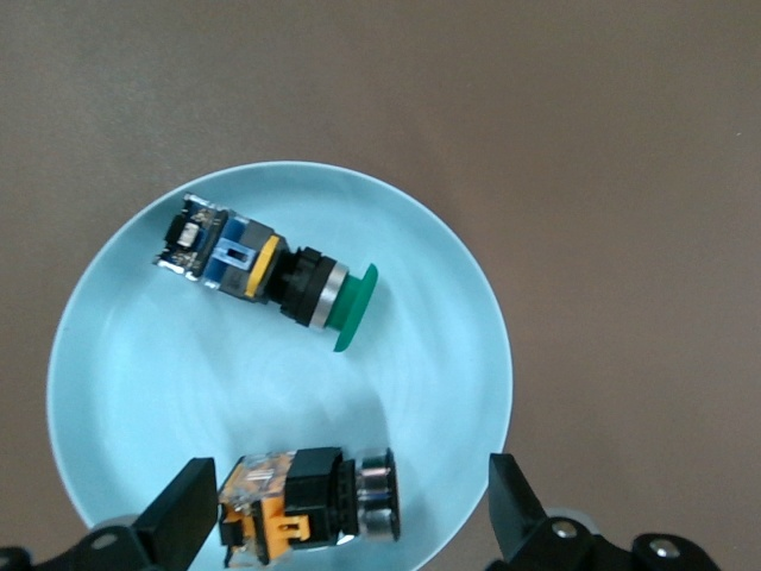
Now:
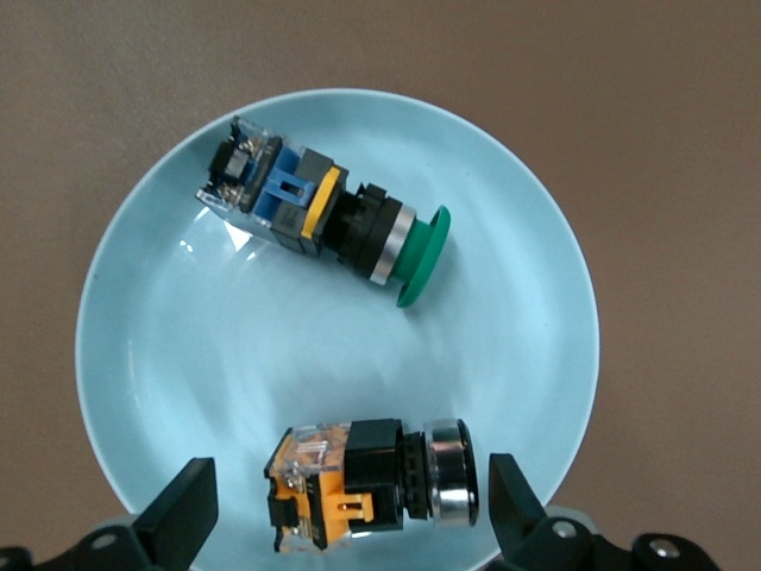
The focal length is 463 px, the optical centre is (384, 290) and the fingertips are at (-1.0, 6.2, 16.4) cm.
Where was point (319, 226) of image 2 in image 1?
[260, 288]
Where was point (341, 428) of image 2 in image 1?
[287, 456]
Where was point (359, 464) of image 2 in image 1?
[297, 490]
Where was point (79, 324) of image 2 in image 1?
[50, 368]
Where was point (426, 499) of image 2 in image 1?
[354, 519]
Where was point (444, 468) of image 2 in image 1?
[370, 491]
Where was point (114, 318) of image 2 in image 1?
[83, 363]
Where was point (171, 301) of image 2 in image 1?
[136, 346]
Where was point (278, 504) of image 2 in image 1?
[227, 527]
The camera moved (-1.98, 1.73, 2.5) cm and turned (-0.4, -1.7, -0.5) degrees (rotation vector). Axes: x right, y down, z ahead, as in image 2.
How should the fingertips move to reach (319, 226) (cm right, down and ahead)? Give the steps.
Same point in image 1: (260, 288)
Lens distortion: small
Corrected for the turn = (260, 288) rotated by (0.4, 1.7, 0.5) degrees = (275, 284)
Parallax in y = 284 - 226 = 58 px
Pixels from centre = 284 - 290 = -6 px
Depth = (focal length * move down - pixels from centre * move ahead) / parallax = (463 * 1.73 - (-6) * 2.5) / 58 = (800.99 - (-15)) / 58 = 815.99 / 58 = 14.1 cm
Right of the camera = (x - centre x) * depth / focal length = (319 - 384) * 14.1 / 463 = -2.0 cm
Down from the camera = (y - centre y) * depth / focal length = (226 - 290) * 14.1 / 463 = -1.9 cm
Offset = (right, down, depth) - fingertips = (-2.0, -1.9, 14.1) - (-1.0, 6.2, 16.4) = (-1.0, -8.1, -2.3) cm
Between the fingers? no
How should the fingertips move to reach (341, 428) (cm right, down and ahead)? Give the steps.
Same point in image 1: (287, 456)
Lens distortion: small
Corrected for the turn = (287, 456) rotated by (0.4, 1.7, 0.5) degrees = (300, 451)
Parallax in x = 300 - 341 = -41 px
Pixels from centre = 300 - 384 = -84 px
Depth = (focal length * move right - pixels from centre * move ahead) / parallax = (463 * (-1.98) - (-84) * 2.5) / (-41) = (-916.74 - (-210)) / (-41) = -706.74 / (-41) = 17.2 cm
Right of the camera = (x - centre x) * depth / focal length = (341 - 384) * 17.2 / 463 = -1.6 cm
Down from the camera = (y - centre y) * depth / focal length = (428 - 290) * 17.2 / 463 = 5.1 cm
Offset = (right, down, depth) - fingertips = (-1.6, 5.1, 17.2) - (-1.0, 6.2, 16.4) = (-0.6, -1.1, 0.8) cm
Between the fingers? maybe
